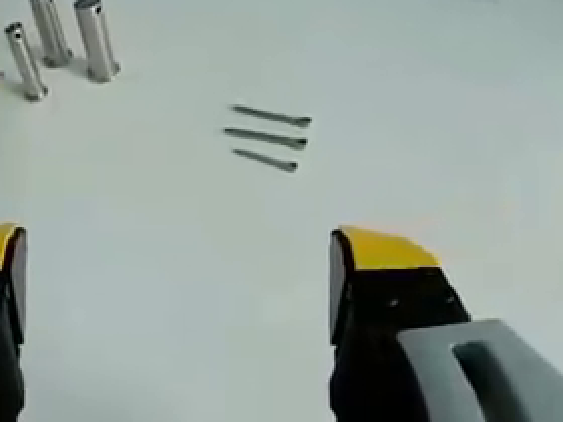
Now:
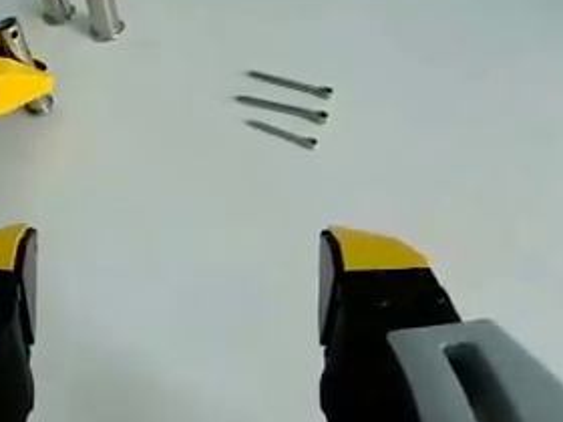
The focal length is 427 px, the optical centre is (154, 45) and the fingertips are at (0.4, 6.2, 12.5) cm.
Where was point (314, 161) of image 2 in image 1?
[295, 183]
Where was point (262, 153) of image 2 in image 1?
[247, 179]
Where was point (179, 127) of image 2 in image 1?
[172, 157]
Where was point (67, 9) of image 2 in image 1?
[65, 53]
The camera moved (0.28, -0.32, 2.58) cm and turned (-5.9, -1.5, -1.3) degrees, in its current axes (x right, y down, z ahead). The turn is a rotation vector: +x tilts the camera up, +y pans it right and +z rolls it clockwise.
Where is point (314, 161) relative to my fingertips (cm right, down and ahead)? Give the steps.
In image 1: (295, 183)
Lens distortion: too large to triangulate
Depth by eye: about 20.1 cm
Right of the camera: about 8.2 cm
Down from the camera: about 5.9 cm
Offset = (right, down, depth) - fingertips = (8.2, 5.9, 20.1) - (0.4, 6.2, 12.5) = (7.8, -0.3, 7.6) cm
Between the fingers? no
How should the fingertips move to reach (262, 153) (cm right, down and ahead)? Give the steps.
In image 1: (247, 179)
Lens distortion: too large to triangulate
Depth by eye: about 21.0 cm
Right of the camera: about 5.6 cm
Down from the camera: about 5.6 cm
Offset = (right, down, depth) - fingertips = (5.6, 5.6, 21.0) - (0.4, 6.2, 12.5) = (5.2, -0.6, 8.5) cm
Between the fingers? no
